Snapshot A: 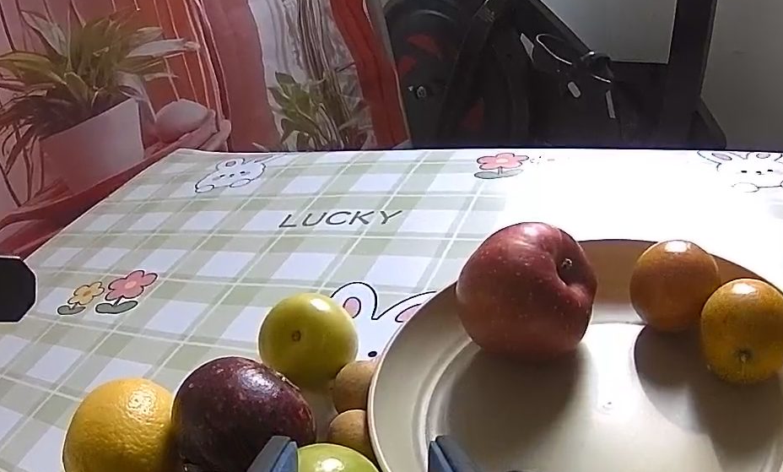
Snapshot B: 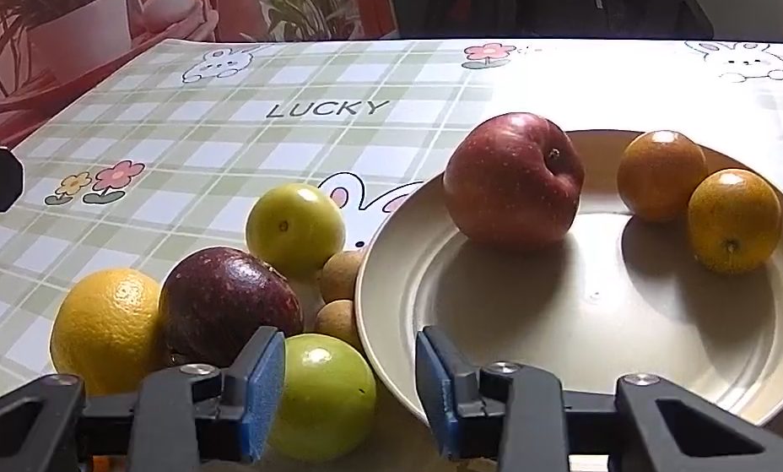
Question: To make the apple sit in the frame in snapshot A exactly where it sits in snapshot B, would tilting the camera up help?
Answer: No.

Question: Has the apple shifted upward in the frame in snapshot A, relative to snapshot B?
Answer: No.

